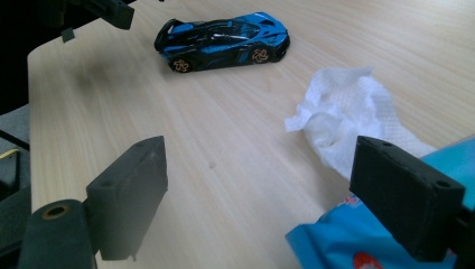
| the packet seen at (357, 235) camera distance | 0.10 meters |
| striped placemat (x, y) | Striped placemat not found |
